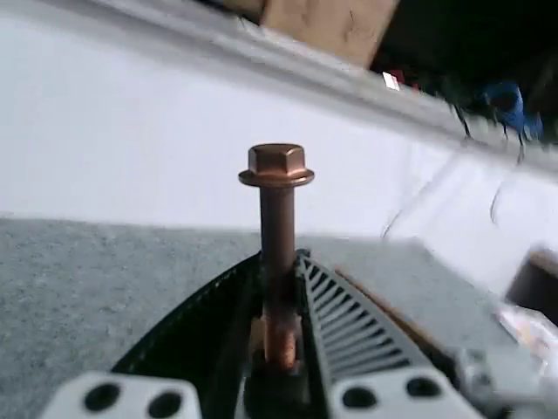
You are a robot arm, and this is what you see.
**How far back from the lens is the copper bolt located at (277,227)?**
12.1 cm

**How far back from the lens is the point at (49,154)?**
40.6 cm

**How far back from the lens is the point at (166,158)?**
47.1 cm

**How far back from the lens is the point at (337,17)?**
51.2 cm

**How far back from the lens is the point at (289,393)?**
12.4 cm

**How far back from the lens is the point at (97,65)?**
39.2 cm

